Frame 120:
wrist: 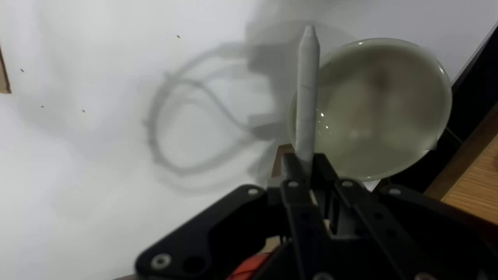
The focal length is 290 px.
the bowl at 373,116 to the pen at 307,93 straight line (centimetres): 17.4
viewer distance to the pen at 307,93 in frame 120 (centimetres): 15.4
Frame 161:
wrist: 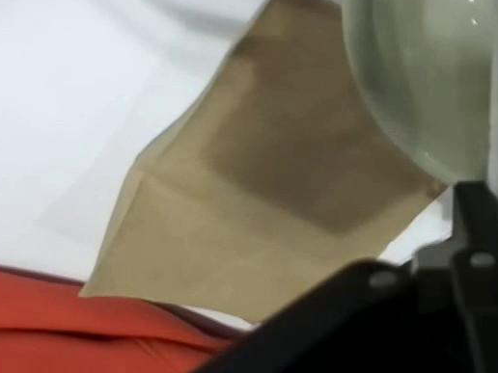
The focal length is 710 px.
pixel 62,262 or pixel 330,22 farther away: pixel 62,262
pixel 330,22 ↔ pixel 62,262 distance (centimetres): 17.9
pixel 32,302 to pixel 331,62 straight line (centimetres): 18.6
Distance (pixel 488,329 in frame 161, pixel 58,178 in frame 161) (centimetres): 23.6
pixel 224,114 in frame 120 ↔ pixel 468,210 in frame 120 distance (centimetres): 33.6
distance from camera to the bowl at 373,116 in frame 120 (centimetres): 29.8
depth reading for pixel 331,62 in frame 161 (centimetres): 24.5
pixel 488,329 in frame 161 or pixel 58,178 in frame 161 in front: pixel 488,329 in frame 161
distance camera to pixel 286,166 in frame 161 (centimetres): 28.3
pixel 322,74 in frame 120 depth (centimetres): 27.0
